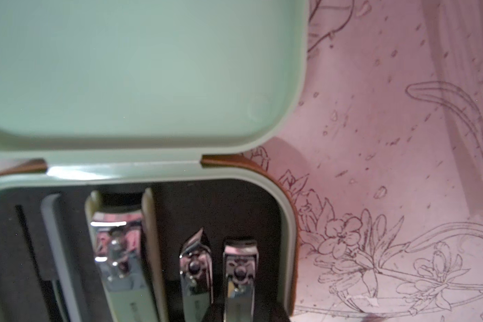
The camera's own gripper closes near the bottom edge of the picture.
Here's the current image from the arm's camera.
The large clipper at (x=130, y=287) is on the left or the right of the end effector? From what I can see, left.
